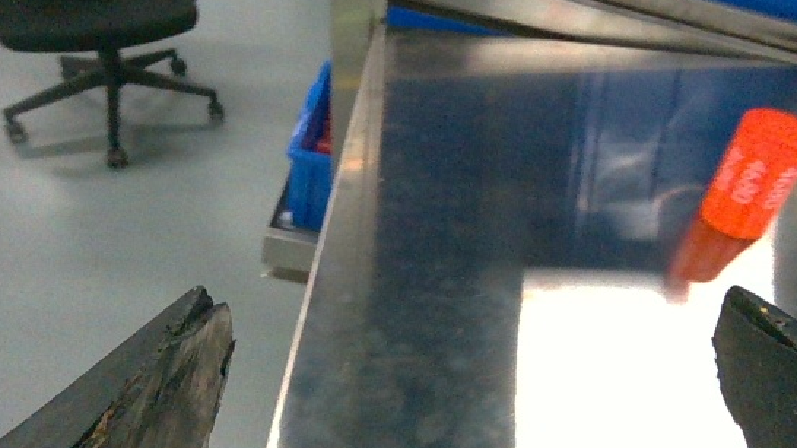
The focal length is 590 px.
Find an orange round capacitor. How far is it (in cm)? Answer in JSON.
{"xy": [774, 143], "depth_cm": 37.6}
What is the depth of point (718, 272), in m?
0.394
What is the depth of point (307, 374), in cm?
30.2
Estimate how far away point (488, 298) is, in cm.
35.7
